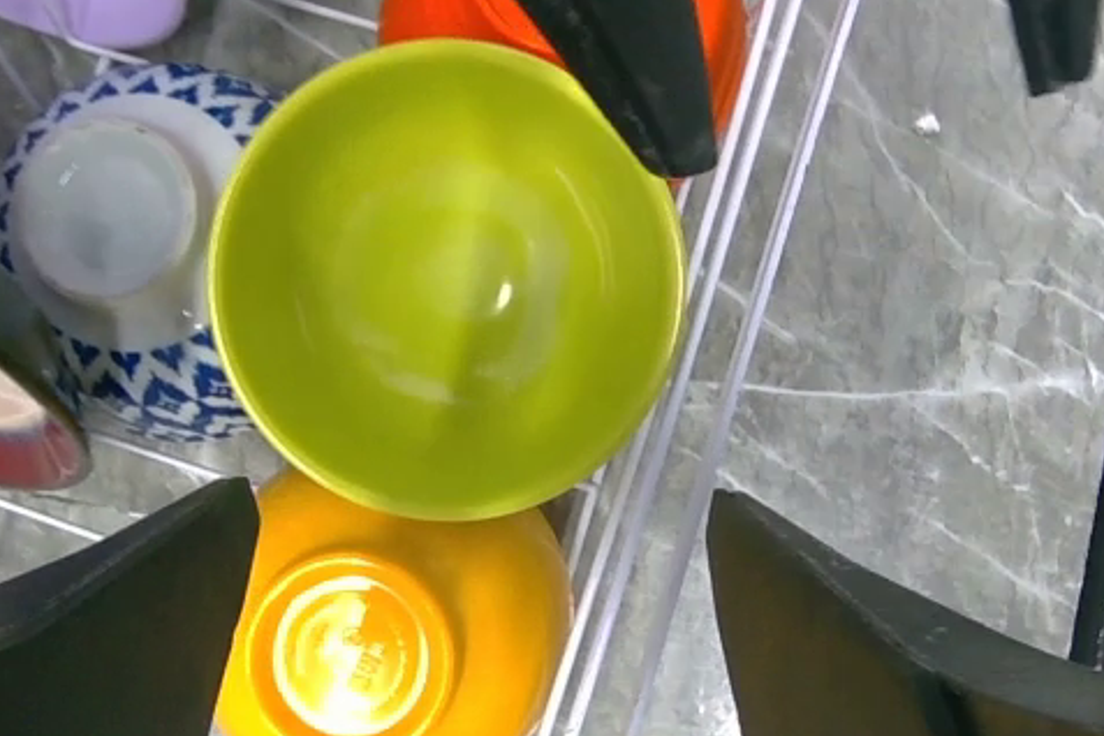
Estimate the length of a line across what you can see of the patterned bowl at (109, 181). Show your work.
Real span ≈ 9.7 cm
Edge pixels: (110, 413), (140, 67)
Apparent span = √((140 - 110)² + (413 - 67)²) = 347 px
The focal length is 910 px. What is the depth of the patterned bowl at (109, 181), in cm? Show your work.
Distance = focal length · real span / apparent span = 910 · 9.7 / 347 = 25.4 cm
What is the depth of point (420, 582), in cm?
22.1
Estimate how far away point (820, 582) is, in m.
0.101
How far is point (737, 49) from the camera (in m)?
0.257
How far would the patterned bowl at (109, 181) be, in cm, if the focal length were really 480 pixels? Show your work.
Distance = focal length · real span / apparent span = 480 · 9.7 / 347 = 13.4 cm
